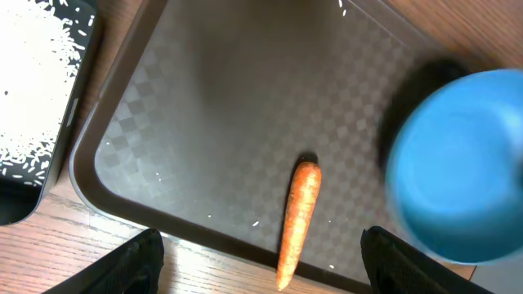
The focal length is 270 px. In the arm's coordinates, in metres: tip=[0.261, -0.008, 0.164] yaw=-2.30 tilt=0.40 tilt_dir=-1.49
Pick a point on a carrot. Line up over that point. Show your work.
Carrot: at (300, 202)
Where the gripper would land: (213, 153)
Error right in the picture ≈ 0.083 m
Error up in the picture ≈ -0.051 m
Picture right, in the arm's axes = (cos(yaw), sin(yaw)) = (cos(-2.30), sin(-2.30)) = (-0.666, -0.746)
Picture up, in the arm's axes = (-sin(yaw), cos(yaw)) = (0.746, -0.666)
Move = error right × picture right + error up × picture up = 0.083 × (-0.666, -0.746) + (-0.051) × (0.746, -0.666) = (-0.093, -0.028) m
New position = tip + move = (0.261, -0.008) + (-0.093, -0.028) = (0.168, -0.036) m
Distance to move = √((-0.093)² + (-0.028)²) = 0.097 m
Lined up already (within 0.02 m)? 0.097 ≥ 0.02, so no
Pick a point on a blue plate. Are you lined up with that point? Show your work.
Blue plate: at (454, 176)
Where the gripper would land: (213, 153)
Error right in the picture ≈ 0.286 m
Error up in the picture ≈ -0.038 m
Picture right, in the arm's axes = (cos(yaw), sin(yaw)) = (cos(-2.30), sin(-2.30)) = (-0.666, -0.746)
Picture up, in the arm's axes = (-sin(yaw), cos(yaw)) = (0.746, -0.666)
Move = error right × picture right + error up × picture up = 0.286 × (-0.666, -0.746) + (-0.038) × (0.746, -0.666) = (-0.219, -0.188) m
New position = tip + move = (0.261, -0.008) + (-0.219, -0.188) = (0.042, -0.196) m
Distance to move = √((-0.219)² + (-0.188)²) = 0.289 m
Lined up (within 0.02 m)? 0.289 ≥ 0.02, so no
